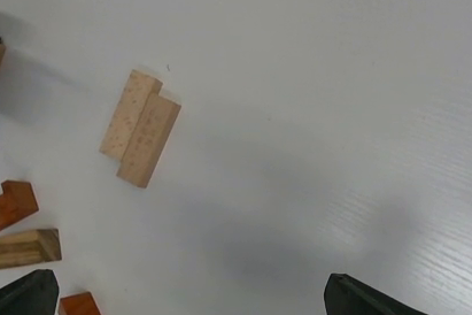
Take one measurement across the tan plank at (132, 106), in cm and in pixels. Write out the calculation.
Physical span ≈ 7.4 cm
Endpoints: (108, 155), (148, 75)
Span in pixels = √((148 − 108)² + (155 − 75)²) = 89 px
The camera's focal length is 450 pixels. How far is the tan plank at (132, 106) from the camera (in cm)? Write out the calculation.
Depth = focal length × physical span ÷ span in pixels = 450 × 7.4 ÷ 89 = 37.4 cm
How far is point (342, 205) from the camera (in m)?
0.323
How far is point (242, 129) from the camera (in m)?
0.352
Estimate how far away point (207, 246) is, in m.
0.361
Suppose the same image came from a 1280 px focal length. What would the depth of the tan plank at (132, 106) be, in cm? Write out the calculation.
Depth = focal length × physical span ÷ span in pixels = 1280 × 7.4 ÷ 89 = 106.4 cm
